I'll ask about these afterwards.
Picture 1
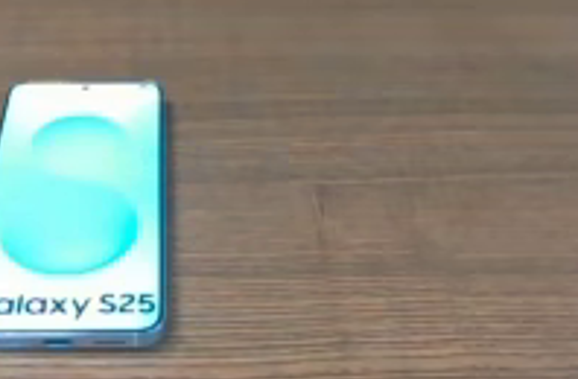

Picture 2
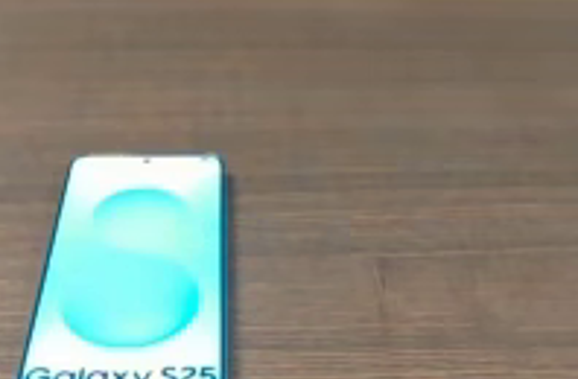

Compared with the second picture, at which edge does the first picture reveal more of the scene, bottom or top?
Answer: Bottom.
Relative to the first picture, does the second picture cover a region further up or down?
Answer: Up.
